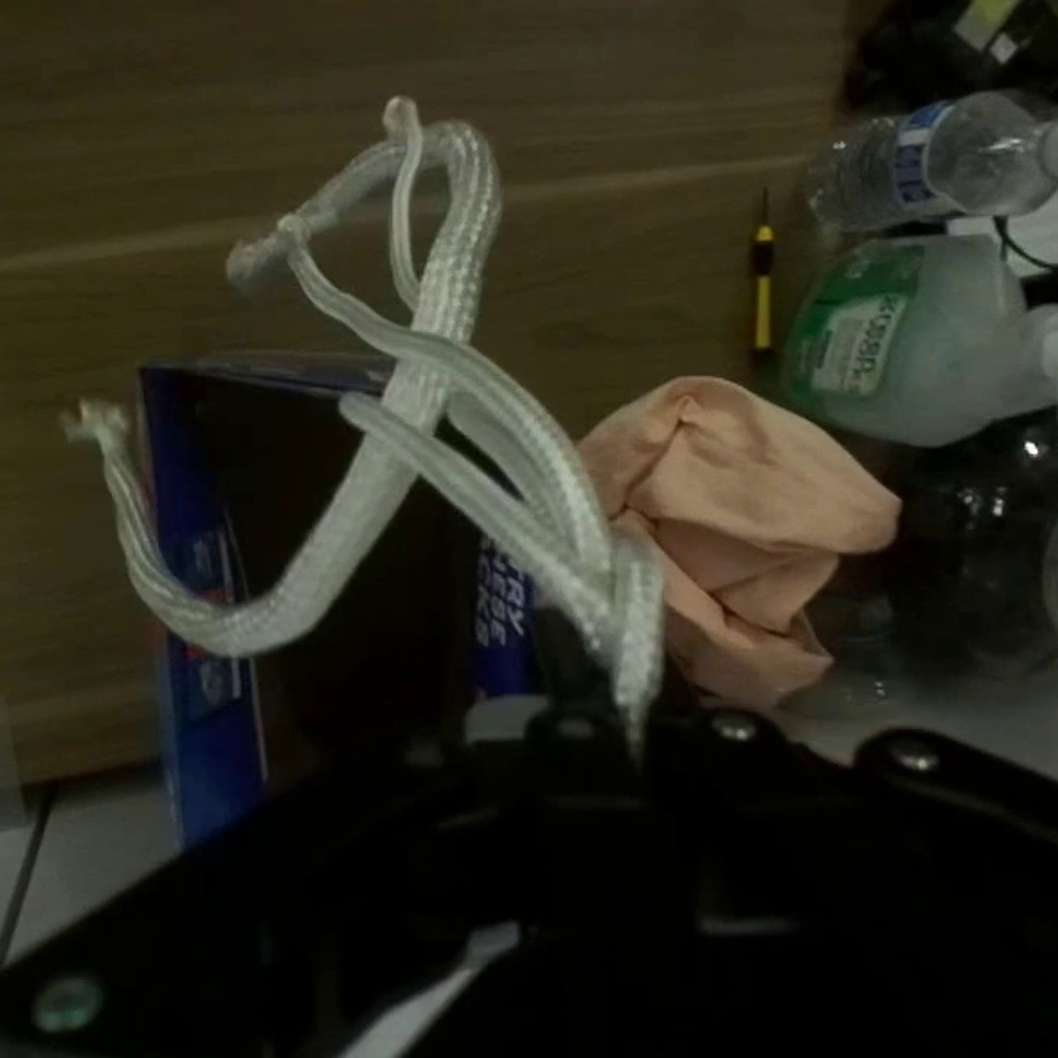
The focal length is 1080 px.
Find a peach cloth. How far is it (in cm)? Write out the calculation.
Location: (723, 479)
Edges: (677, 379), (829, 661)
Size in pixels = √((829 − 677)² + (661 − 379)²) = 320 px
Physical size ≈ 19.5 cm
Depth = focal length × physical size ÷ size in pixels = 1080 × 19.5 ÷ 320 = 65.8 cm
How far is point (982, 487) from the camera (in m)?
0.675
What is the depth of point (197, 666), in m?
0.470
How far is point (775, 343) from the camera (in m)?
0.708
